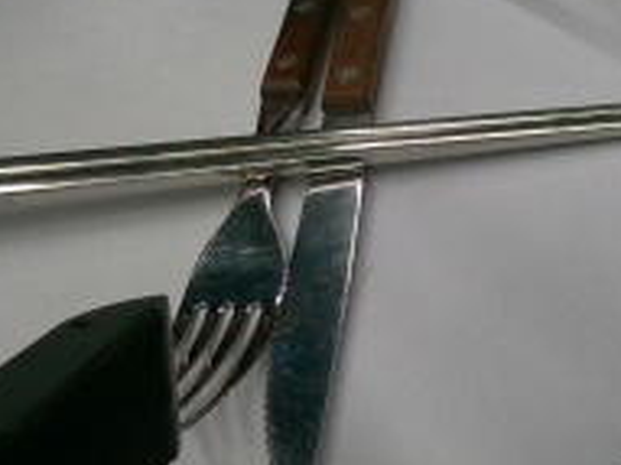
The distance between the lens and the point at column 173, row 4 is 25.9 cm.
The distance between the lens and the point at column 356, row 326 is 15.3 cm.
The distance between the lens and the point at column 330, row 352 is 14.6 cm.
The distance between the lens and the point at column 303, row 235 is 16.8 cm.
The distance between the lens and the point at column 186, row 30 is 24.6 cm.
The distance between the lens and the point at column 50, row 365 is 7.7 cm.
